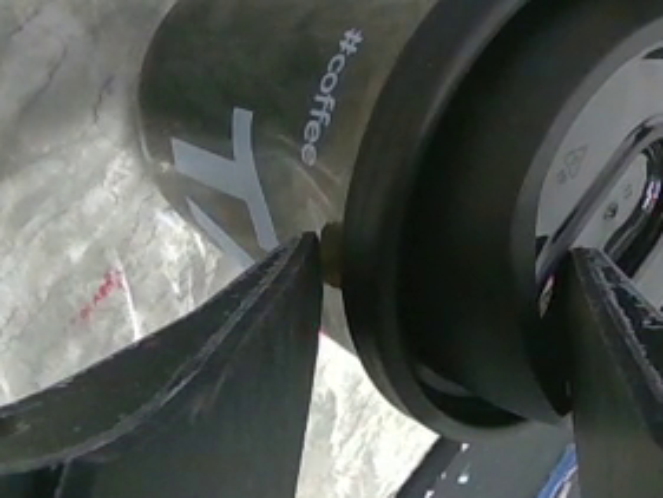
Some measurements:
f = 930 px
In three-dimensional space, how far apart are point (317, 272) and point (265, 154) (centimetres)?
2.3 cm
Which is farther out, point (430, 142) or point (265, 154)?
Options: point (265, 154) | point (430, 142)
point (265, 154)
Would you say point (513, 15) lies more than 8 cm from where the camera is?
Options: No | Yes
Yes
In this picture, how far from the camera is point (317, 272)?
Options: 50.2 cm | 27.1 cm | 14.6 cm
14.6 cm
